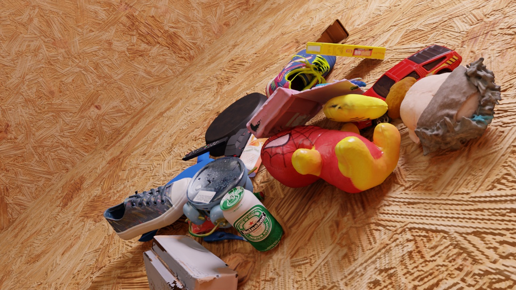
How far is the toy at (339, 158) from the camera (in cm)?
54.9
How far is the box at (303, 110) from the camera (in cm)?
65.1
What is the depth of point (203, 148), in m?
0.894
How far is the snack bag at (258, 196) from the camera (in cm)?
68.9
